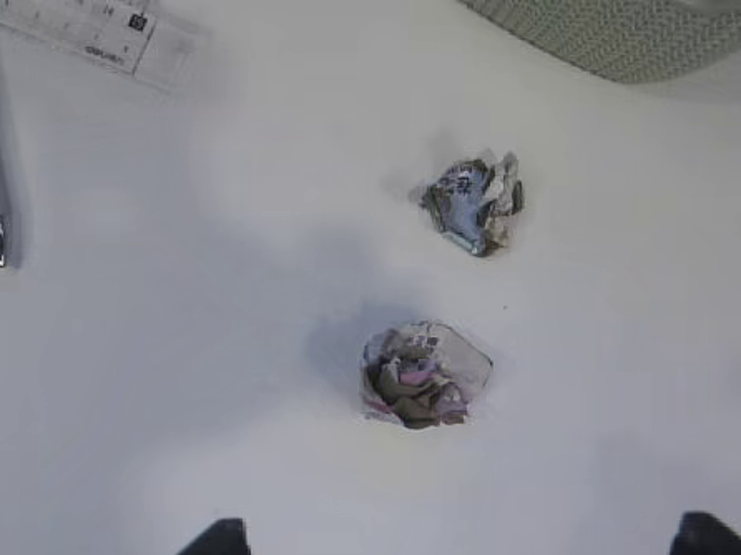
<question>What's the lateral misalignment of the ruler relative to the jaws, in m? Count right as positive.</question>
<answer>-0.117</answer>
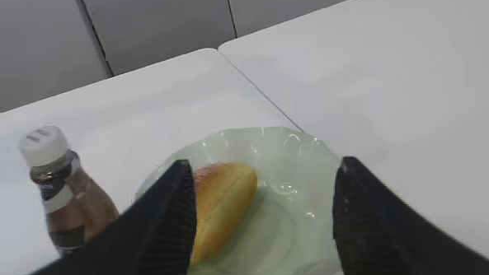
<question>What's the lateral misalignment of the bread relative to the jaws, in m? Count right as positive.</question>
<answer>-0.032</answer>
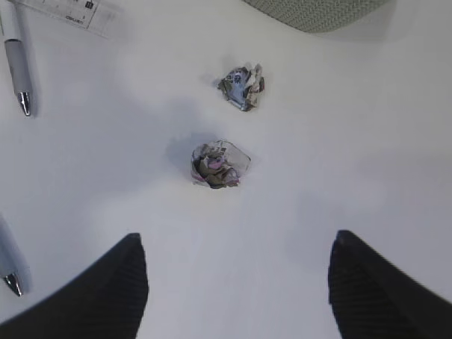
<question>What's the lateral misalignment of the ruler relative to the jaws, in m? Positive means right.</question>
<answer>-0.110</answer>
